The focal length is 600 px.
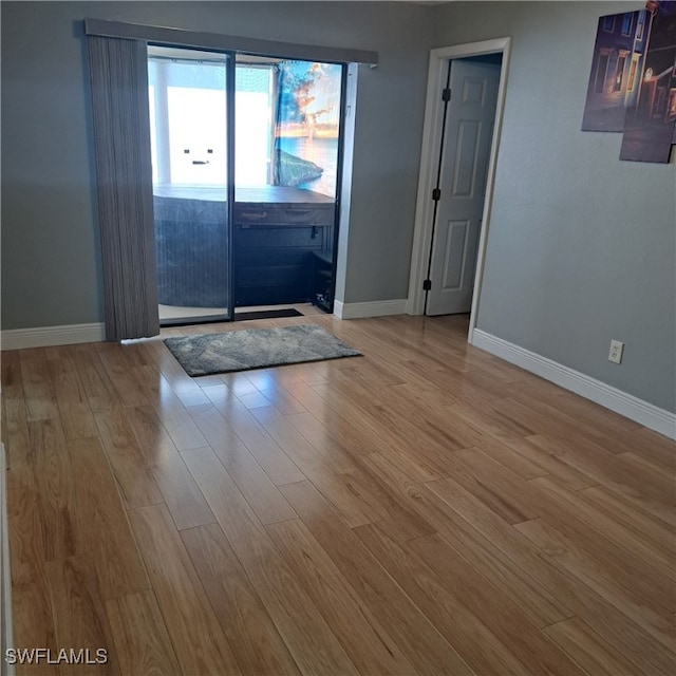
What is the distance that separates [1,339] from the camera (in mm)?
3902

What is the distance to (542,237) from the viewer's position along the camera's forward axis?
12.9 feet

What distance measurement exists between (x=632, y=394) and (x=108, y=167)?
353 centimetres

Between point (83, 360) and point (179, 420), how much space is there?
1146mm

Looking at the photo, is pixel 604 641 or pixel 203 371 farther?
pixel 203 371

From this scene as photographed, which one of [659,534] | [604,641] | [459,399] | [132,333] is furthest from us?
[132,333]

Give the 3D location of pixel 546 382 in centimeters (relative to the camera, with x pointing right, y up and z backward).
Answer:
(137, -30, -392)

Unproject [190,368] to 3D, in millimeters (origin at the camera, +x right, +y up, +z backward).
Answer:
(-939, -192, -3799)

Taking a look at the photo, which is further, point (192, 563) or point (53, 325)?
point (53, 325)

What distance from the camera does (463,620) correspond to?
1.88 metres

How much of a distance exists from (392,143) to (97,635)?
414cm

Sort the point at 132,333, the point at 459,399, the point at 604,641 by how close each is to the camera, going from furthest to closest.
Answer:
the point at 132,333
the point at 459,399
the point at 604,641

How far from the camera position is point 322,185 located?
540 cm

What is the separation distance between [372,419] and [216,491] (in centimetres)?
105

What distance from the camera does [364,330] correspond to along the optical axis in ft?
16.0

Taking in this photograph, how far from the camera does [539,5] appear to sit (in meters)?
3.75

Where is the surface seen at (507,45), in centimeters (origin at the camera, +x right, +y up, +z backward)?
(114, 197, -402)

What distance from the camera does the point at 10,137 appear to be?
3613 millimetres

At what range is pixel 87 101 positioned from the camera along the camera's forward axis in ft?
12.3

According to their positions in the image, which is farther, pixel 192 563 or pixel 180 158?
pixel 180 158

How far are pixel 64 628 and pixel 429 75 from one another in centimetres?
455

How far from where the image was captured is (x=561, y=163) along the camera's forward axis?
3.73 m

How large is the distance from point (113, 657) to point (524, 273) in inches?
132
